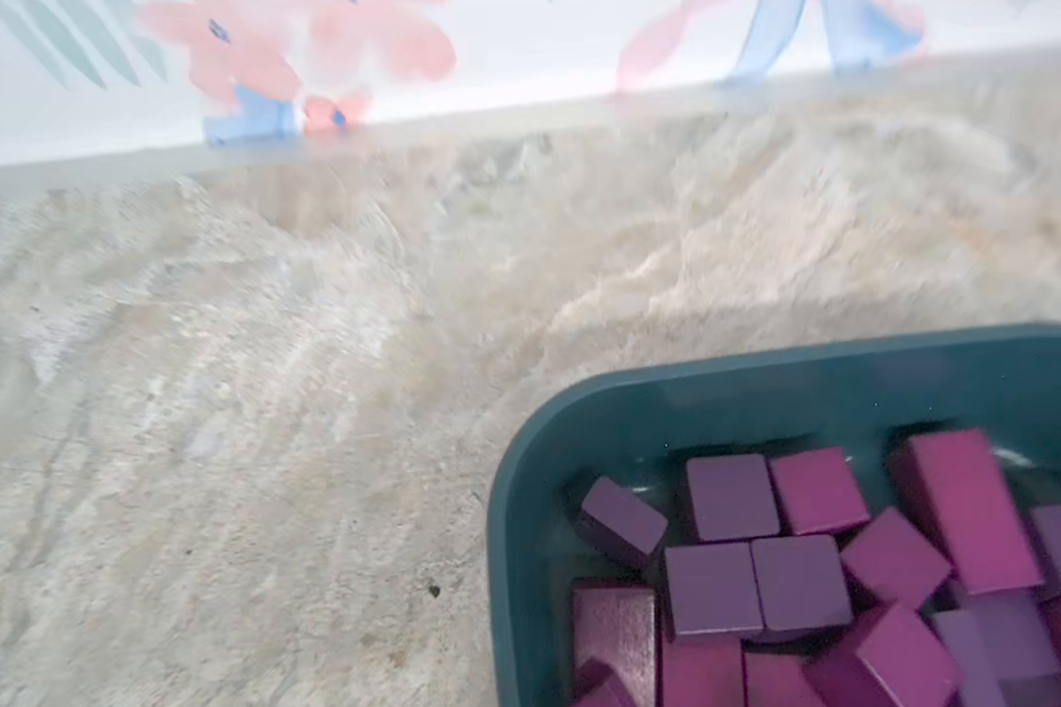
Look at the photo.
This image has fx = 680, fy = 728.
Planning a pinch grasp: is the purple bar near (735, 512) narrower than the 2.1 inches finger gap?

Yes.

